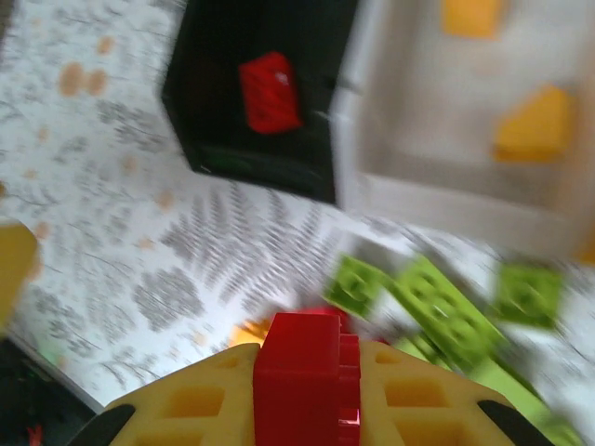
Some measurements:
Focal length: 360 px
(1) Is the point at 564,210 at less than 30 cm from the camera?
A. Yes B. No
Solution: A
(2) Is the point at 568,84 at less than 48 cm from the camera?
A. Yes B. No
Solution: A
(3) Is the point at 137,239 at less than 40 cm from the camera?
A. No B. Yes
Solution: B
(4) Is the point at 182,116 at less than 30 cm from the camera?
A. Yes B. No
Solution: A
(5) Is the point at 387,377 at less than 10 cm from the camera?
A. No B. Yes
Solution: B
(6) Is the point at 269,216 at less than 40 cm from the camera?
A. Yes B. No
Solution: A
